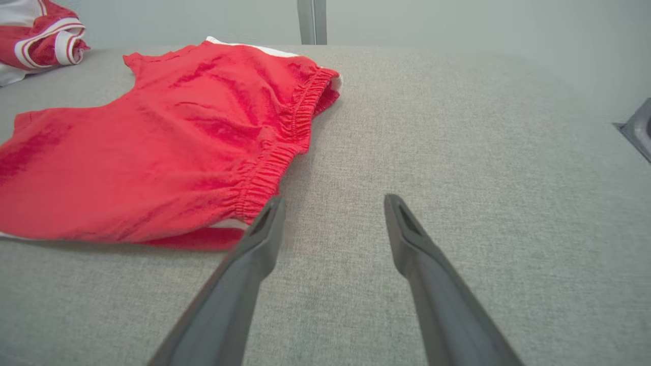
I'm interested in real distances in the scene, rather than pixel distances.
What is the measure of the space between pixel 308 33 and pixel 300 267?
0.647 metres

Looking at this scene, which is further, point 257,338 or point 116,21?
point 116,21

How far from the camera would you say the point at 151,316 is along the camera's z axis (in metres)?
0.141

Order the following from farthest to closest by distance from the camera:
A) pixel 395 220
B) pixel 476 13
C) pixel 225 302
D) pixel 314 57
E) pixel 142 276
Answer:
pixel 476 13 > pixel 314 57 > pixel 142 276 > pixel 395 220 > pixel 225 302

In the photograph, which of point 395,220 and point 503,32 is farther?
point 503,32

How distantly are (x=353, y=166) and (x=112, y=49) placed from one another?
48.7 cm

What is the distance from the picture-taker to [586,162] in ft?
0.670

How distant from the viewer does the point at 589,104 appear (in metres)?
0.265

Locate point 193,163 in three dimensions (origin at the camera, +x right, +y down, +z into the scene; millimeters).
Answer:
(-99, -13, 187)

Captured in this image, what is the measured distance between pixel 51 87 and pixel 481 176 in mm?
518

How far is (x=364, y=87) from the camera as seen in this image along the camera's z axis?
0.276 metres

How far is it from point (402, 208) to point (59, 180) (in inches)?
10.44

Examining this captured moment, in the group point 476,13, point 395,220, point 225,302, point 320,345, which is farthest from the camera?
point 476,13

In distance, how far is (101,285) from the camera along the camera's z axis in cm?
15.2

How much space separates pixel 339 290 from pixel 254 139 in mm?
121

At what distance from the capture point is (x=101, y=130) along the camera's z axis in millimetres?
228

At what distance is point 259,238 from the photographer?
0.083 meters

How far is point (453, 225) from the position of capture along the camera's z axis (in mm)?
167

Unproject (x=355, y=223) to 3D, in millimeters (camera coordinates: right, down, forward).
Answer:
(20, 29, 169)

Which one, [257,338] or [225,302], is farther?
[257,338]

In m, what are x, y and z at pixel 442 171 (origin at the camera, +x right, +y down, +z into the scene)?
(0.092, -0.008, 0.196)

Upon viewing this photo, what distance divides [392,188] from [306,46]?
295mm

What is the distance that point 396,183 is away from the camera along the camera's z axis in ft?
0.619
